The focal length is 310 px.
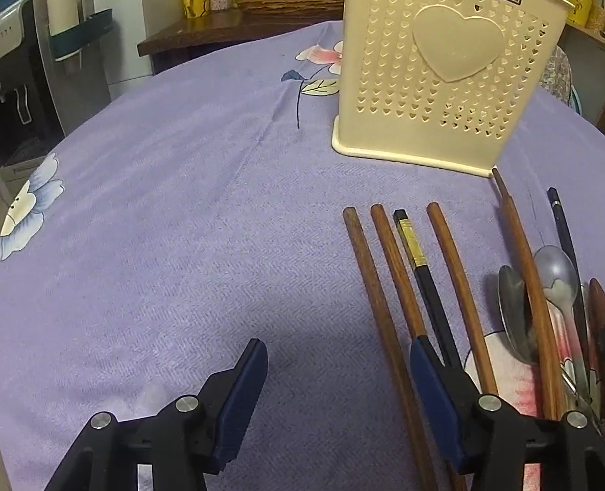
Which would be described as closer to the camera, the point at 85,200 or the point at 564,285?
the point at 564,285

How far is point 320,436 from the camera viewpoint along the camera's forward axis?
4.22 inches

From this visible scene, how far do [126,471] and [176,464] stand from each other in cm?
2.0

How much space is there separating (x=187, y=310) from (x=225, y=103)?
212 millimetres

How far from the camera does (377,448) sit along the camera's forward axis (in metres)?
0.103

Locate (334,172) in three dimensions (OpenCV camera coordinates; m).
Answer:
(0.021, -0.050, 0.206)

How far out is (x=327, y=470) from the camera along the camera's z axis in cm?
9.8

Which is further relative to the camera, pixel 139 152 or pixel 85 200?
pixel 139 152

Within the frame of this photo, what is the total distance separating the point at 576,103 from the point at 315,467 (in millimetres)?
1243

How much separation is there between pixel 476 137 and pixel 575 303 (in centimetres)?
13.2

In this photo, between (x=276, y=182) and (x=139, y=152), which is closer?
(x=276, y=182)

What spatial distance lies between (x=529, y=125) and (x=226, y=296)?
14.71 inches

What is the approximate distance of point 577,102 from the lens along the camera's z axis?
0.678m

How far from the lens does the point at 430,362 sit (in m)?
0.090

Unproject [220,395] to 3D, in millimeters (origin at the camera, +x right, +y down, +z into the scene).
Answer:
(-24, 41, 78)

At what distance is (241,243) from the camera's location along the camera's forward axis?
0.167m

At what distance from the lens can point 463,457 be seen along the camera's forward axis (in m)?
0.054

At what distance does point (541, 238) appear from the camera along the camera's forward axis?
0.562 ft

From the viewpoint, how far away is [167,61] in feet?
2.270

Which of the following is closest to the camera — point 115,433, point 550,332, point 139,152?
point 115,433

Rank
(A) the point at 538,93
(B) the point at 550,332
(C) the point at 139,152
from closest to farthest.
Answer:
(B) the point at 550,332
(C) the point at 139,152
(A) the point at 538,93

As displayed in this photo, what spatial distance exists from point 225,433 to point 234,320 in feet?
0.245

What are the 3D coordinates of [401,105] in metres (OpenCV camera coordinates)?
(0.063, -0.094, 0.186)
